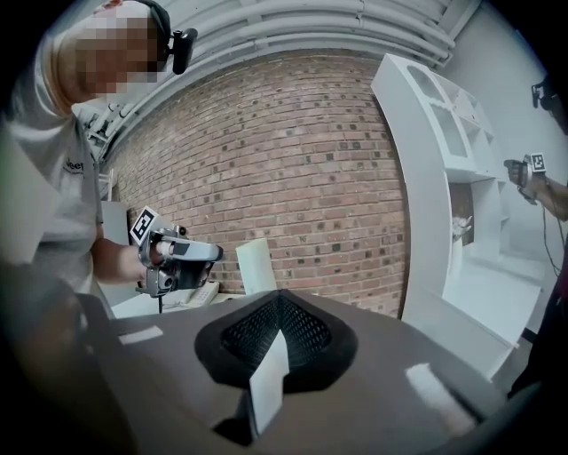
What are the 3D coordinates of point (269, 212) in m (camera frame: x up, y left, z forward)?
(0.066, 0.076, 0.692)

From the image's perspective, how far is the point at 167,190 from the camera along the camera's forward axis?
78.3 centimetres

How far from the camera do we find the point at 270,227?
2.285ft

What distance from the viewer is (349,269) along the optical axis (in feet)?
2.148

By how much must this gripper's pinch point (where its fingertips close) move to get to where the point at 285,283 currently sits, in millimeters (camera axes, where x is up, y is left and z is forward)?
(-269, -14, 598)

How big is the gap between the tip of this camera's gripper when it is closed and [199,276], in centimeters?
19.3

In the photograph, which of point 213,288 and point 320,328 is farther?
point 213,288

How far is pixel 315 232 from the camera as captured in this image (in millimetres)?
667

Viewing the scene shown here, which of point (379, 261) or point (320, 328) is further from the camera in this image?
point (379, 261)

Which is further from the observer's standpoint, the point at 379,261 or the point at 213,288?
the point at 213,288

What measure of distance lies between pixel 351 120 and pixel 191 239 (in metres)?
1.221

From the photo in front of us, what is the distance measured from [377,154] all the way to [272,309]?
0.857 metres

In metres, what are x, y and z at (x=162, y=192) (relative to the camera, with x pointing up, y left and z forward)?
(0.249, 0.913, 0.791)

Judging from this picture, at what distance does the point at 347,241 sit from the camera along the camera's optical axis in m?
0.648

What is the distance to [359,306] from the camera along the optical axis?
656mm

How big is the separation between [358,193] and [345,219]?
0.156m

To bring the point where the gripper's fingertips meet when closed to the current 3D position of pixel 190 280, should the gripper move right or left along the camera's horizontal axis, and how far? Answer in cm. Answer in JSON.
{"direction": "left", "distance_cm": 17.3}

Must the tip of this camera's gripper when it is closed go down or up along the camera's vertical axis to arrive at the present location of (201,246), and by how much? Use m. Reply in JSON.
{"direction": "up", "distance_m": 0.021}

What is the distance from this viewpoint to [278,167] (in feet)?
2.207

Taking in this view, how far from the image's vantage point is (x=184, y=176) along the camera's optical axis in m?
0.756

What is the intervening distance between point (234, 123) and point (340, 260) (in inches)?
40.25

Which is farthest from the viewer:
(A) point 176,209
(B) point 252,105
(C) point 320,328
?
(A) point 176,209

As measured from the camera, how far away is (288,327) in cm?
8.6

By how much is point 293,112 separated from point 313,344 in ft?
3.053

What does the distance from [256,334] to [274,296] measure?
3.3cm

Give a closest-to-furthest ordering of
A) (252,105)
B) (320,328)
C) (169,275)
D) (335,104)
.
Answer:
(320,328) < (169,275) < (335,104) < (252,105)

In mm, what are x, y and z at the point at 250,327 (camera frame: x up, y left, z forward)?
(-61, 20, 68)
